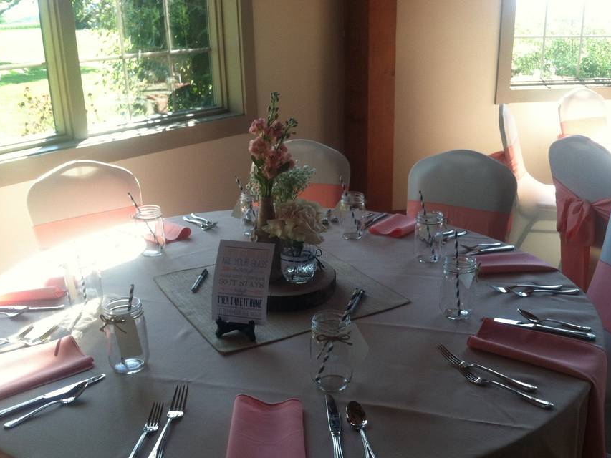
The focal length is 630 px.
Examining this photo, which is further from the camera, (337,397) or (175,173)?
(175,173)

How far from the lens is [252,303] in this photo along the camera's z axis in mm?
1366

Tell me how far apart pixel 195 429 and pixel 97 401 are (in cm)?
21

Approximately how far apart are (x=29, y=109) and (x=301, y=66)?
1656mm

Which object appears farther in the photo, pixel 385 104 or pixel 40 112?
pixel 385 104

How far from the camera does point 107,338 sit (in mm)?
1264

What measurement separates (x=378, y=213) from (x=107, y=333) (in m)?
1.20

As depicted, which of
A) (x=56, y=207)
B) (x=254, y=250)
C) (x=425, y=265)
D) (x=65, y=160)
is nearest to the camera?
(x=254, y=250)

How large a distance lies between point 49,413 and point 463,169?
1685mm

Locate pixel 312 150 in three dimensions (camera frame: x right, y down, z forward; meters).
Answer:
(0.03, -0.34, 2.73)

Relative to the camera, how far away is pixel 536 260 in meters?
1.77

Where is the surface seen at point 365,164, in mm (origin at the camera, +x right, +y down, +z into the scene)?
(387, -412, 4037)

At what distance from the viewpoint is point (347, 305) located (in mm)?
1529

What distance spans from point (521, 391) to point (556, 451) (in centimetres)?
12

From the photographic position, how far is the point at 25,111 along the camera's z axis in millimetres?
2846

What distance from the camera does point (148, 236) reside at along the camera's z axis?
6.52 ft

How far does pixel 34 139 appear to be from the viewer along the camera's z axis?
2.87 meters

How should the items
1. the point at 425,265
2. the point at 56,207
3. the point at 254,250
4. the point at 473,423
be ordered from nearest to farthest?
the point at 473,423
the point at 254,250
the point at 425,265
the point at 56,207

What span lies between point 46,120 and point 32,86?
0.16m

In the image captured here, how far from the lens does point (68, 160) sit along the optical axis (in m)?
2.90

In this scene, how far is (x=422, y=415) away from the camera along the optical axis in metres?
1.09

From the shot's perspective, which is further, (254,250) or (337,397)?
(254,250)

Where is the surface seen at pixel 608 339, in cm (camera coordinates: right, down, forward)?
(88, 32, 181)
